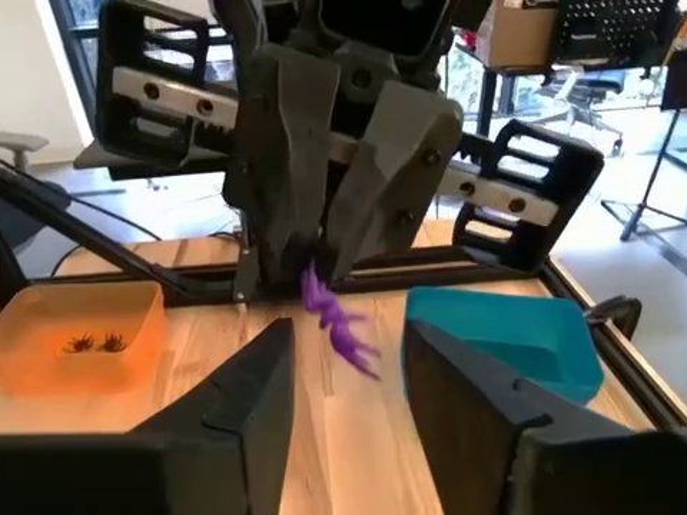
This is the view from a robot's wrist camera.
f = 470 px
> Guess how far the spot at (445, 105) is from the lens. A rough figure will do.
approximately 6 inches
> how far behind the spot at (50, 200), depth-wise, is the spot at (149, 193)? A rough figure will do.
approximately 90 inches
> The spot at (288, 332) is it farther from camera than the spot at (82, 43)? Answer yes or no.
no
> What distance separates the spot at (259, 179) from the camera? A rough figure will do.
approximately 6 inches
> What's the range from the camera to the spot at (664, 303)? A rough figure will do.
approximately 77 inches
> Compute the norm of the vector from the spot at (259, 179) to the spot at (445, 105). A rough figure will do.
approximately 3 inches
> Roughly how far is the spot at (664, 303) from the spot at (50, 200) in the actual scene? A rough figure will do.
approximately 86 inches
